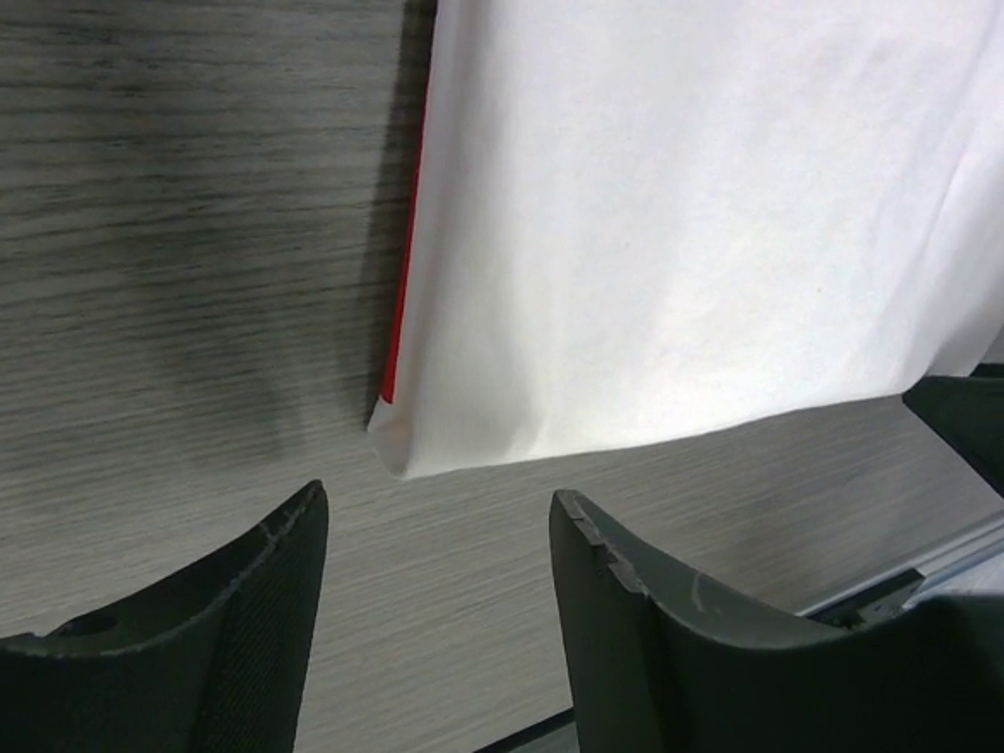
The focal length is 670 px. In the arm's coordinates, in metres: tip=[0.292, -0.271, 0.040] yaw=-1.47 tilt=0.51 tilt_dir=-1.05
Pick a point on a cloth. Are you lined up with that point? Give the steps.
Cloth: at (702, 218)
Where the gripper would land: (427, 474)
Error right in the picture ≈ 0.073 m
Error up in the picture ≈ 0.047 m
Picture right, in the arm's axes = (cos(yaw), sin(yaw)) = (cos(-1.47), sin(-1.47)) = (0.101, -0.995)
Picture up, in the arm's axes = (-sin(yaw), cos(yaw)) = (0.995, 0.101)
Move = error right × picture right + error up × picture up = 0.073 × (0.101, -0.995) + 0.047 × (0.995, 0.101) = (0.054, -0.068) m
Goal = tip + move = (0.292, -0.271) + (0.054, -0.068) = (0.346, -0.339) m
Distance to move = √(0.054² + (-0.068)²) = 0.087 m
Lined up (within 0.02 m)? 0.087 ≥ 0.02, so no
